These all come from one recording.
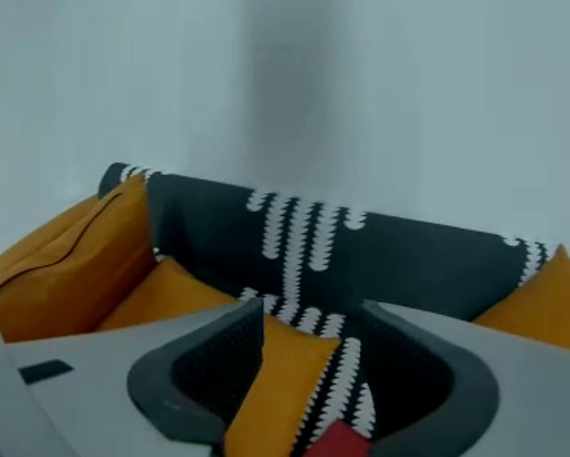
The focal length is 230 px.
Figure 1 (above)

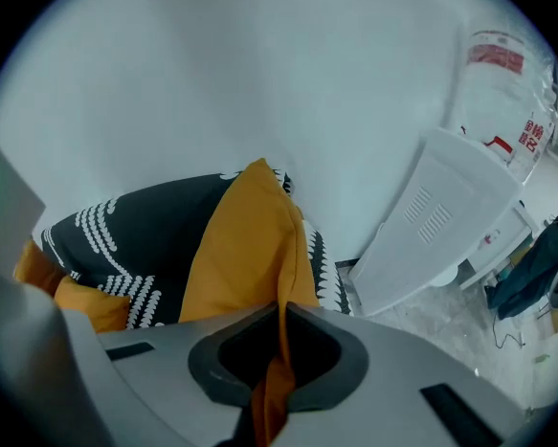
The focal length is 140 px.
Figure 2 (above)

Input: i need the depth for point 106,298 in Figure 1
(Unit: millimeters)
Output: 475mm.
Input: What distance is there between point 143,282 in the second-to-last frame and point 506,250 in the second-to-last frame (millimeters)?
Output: 904mm.
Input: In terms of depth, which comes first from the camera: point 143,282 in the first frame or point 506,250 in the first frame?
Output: Point 506,250 in the first frame.
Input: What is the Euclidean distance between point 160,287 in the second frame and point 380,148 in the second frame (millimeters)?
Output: 833mm.
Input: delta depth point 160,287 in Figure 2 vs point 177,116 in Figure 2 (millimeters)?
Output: 168mm.
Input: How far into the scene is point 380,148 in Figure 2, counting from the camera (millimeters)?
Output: 329mm.
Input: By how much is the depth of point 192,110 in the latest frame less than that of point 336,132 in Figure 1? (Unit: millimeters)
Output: 236mm.
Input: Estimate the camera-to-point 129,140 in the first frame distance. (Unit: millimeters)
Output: 770mm.
